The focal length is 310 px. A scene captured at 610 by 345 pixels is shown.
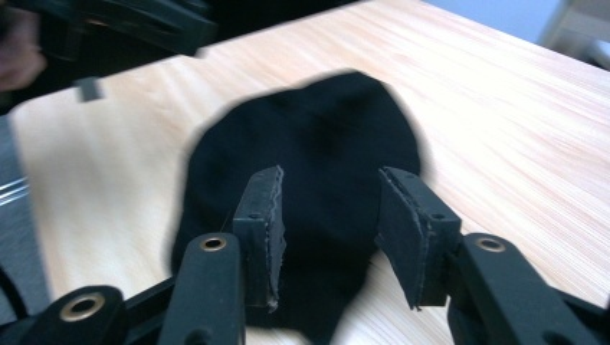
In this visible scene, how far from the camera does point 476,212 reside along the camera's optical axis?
23.8 cm

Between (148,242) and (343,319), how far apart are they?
0.460ft

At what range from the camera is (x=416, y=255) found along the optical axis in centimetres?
7.5

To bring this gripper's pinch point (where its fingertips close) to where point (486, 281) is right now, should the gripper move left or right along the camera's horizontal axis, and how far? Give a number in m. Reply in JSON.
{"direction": "right", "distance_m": 0.023}

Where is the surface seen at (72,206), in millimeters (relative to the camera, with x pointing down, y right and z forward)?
(26, -177, 236)

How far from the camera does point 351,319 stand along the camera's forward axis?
0.603 feet

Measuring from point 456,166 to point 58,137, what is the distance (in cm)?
36.3

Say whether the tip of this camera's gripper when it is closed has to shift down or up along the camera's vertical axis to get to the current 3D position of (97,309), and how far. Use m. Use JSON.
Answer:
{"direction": "down", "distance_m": 0.017}

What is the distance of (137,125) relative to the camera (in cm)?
30.1

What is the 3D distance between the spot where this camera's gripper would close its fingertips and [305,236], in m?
0.087

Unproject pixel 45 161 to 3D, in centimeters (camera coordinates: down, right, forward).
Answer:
(-0.9, -22.3, 26.8)

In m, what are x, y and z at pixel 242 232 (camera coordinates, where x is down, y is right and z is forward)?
(0.014, -0.014, 0.072)

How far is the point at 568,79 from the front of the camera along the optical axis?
1.217 ft

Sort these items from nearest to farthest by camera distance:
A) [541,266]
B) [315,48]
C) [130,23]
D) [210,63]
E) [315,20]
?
[130,23]
[541,266]
[210,63]
[315,48]
[315,20]

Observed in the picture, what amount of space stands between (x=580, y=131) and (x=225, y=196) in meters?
0.342

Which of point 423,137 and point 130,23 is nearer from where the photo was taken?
point 130,23

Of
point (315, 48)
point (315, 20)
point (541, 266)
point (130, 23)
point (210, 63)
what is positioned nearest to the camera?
point (130, 23)

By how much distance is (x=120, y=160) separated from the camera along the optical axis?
26.9cm

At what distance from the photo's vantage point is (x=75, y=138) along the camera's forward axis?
0.287m

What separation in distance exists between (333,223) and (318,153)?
0.055 metres

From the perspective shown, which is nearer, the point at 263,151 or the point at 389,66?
the point at 263,151

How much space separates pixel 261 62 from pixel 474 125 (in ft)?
0.820

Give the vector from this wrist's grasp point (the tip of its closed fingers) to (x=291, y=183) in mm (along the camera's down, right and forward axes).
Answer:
(1, -18, 99)

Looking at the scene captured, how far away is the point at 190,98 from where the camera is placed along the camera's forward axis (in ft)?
1.088

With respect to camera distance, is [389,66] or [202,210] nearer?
[202,210]

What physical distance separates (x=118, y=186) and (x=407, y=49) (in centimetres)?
37.2

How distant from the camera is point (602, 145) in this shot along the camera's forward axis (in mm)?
291
